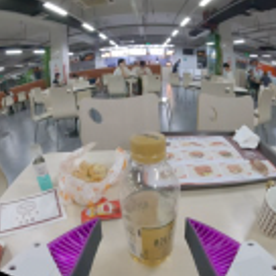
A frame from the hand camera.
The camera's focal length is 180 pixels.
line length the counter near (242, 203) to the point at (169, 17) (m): 7.1
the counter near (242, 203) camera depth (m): 0.3
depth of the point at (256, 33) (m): 4.8
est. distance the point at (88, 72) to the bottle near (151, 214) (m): 6.7
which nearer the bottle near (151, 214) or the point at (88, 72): bottle near (151, 214)
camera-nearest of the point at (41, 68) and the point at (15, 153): point at (15, 153)
